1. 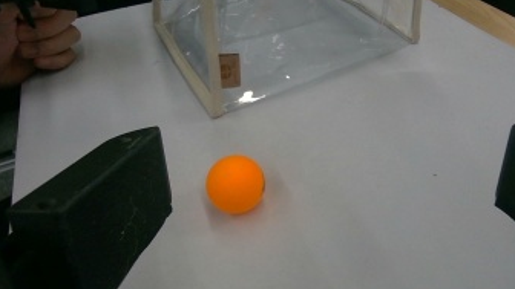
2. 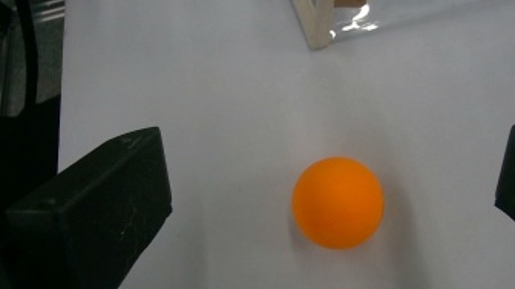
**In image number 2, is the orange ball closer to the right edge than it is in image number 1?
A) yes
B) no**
A

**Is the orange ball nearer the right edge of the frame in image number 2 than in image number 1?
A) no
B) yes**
B

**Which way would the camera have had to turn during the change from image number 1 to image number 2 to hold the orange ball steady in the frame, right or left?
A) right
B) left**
A

